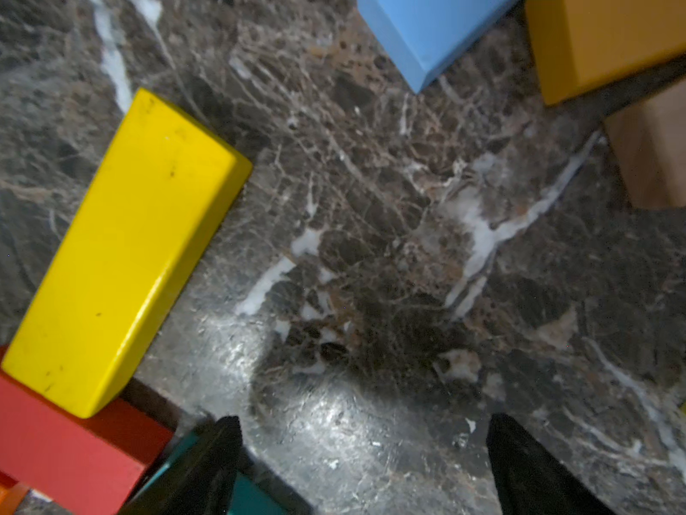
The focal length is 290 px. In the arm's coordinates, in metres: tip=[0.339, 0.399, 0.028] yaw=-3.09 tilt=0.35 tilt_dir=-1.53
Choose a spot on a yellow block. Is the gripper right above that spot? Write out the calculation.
Yellow block: pixel (170, 177)
Where the gripper would land: (360, 410)
Offset right in the image ~ -0.052 m
Offset up in the image ~ 0.073 m
Image right, in the arm's axes = (cos(yaw), sin(yaw)) = (cos(-3.09), sin(-3.09)) = (-0.999, -0.052)
Image up, in the arm's axes = (-sin(yaw), cos(yaw)) = (0.052, -0.999)
Move = offset right * image right + offset up * image up = -0.052 * (-0.999, -0.052) + 0.073 * (0.052, -0.999) = (0.056, -0.070) m
Target = tip + move = (0.339, 0.399) + (0.056, -0.070) = (0.395, 0.329) m
Distance to move = sqrt(0.056**2 + (-0.070)**2) = 0.090 m
Lined up (within 0.02 m)? 0.090 >= 0.02, so no
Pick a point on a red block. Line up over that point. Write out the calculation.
Red block: pixel (82, 460)
Where the gripper would land: (360, 410)
Offset right in the image ~ -0.089 m
Offset up in the image ~ -0.007 m
Image right, in the arm's axes = (cos(yaw), sin(yaw)) = (cos(-3.09), sin(-3.09)) = (-0.999, -0.052)
Image up, in the arm's axes = (-sin(yaw), cos(yaw)) = (0.052, -0.999)
Move = offset right * image right + offset up * image up = -0.089 * (-0.999, -0.052) + (-0.007) * (0.052, -0.999) = (0.089, 0.012) m
Target = tip + move = (0.339, 0.399) + (0.089, 0.012) = (0.428, 0.411) m
Distance to move = sqrt(0.089**2 + 0.012**2) = 0.090 m
Lined up to begin with (within 0.02 m)? 0.090 >= 0.02, so no
